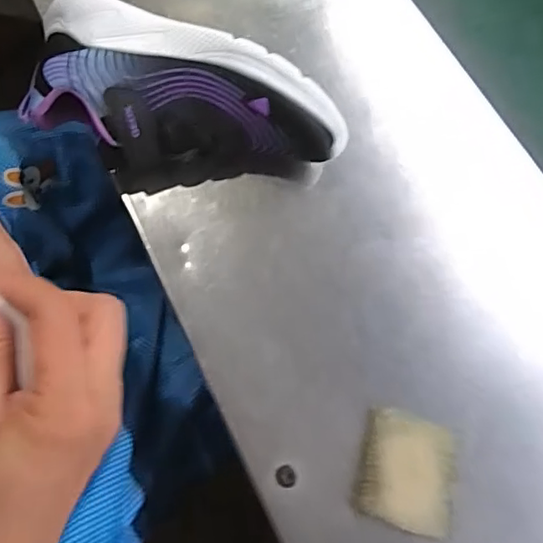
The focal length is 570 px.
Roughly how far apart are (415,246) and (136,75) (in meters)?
0.217

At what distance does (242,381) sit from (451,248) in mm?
164

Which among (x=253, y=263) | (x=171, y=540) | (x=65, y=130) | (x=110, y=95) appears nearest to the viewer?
(x=110, y=95)

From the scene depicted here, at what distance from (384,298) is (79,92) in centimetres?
23.8

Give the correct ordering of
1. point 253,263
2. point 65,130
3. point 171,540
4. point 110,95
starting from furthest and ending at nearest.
point 171,540 → point 65,130 → point 253,263 → point 110,95

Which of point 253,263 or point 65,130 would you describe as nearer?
point 253,263

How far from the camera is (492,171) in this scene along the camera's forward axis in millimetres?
441

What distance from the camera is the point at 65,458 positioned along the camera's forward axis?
0.218 m

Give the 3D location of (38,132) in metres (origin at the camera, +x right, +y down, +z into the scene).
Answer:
(-0.214, -0.125, 0.488)

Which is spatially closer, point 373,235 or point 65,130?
point 373,235

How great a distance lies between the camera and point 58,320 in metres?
0.227

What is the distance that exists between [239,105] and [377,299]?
0.157 metres

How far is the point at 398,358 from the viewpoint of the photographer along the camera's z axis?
41.0 cm

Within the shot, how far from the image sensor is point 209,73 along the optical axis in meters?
0.333

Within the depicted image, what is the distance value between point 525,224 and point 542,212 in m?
0.016

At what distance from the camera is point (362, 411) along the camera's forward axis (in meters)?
0.403

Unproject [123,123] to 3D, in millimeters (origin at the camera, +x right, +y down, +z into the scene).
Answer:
(-91, -90, 335)

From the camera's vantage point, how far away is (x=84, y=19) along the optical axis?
33.1cm

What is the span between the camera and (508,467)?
0.407m

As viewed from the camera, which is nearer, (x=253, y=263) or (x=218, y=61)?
(x=218, y=61)

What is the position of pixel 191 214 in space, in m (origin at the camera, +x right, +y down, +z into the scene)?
(-0.058, -0.041, 0.404)

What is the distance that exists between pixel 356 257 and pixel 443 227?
0.211 feet

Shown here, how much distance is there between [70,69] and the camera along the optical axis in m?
0.334
